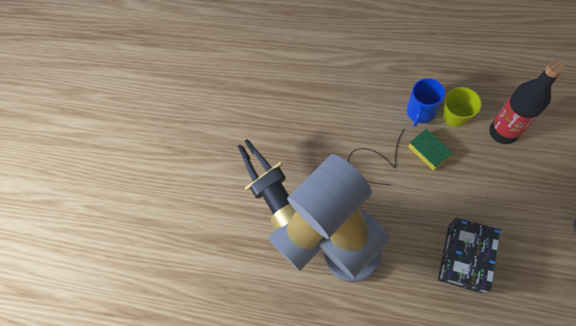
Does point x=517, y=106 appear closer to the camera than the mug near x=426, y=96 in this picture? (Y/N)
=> Y
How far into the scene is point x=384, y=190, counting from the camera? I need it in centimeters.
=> 112.1
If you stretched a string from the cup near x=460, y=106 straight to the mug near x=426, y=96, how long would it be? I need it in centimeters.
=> 9.6
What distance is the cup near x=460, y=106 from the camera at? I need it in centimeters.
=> 117.3
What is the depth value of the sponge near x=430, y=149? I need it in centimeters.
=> 111.5
